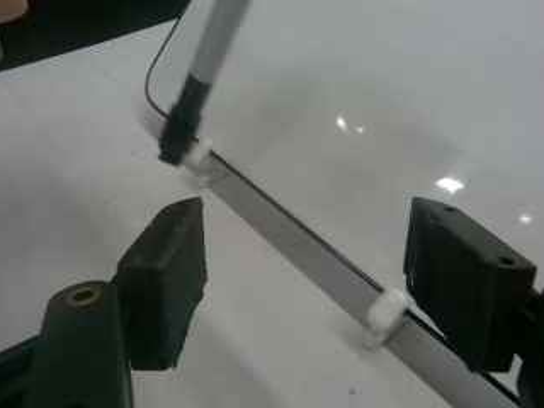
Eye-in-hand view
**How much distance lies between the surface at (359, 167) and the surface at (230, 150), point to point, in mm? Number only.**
97

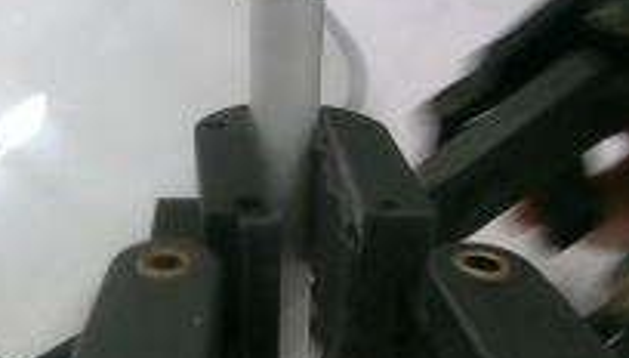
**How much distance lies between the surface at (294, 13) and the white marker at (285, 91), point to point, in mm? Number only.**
12

